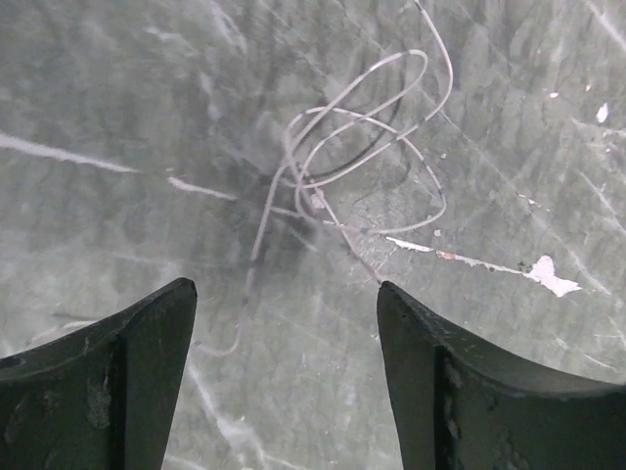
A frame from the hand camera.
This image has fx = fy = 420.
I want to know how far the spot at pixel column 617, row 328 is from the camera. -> The camera sees the spot at pixel column 617, row 328 at a depth of 240mm.
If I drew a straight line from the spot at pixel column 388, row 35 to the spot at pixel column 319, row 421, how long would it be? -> The segment joining the spot at pixel column 388, row 35 and the spot at pixel column 319, row 421 has a length of 185mm.
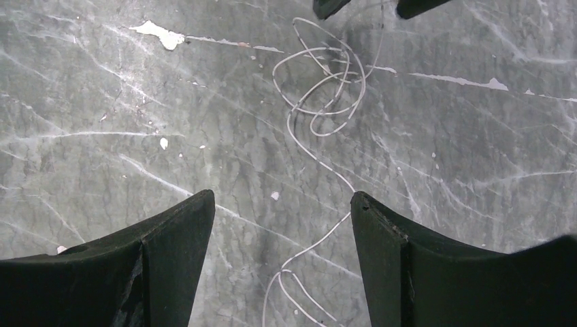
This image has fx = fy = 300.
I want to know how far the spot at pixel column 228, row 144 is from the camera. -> The camera sees the spot at pixel column 228, row 144 at a depth of 234mm.
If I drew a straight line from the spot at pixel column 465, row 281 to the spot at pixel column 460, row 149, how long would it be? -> The segment joining the spot at pixel column 465, row 281 and the spot at pixel column 460, row 149 has a length of 250mm.
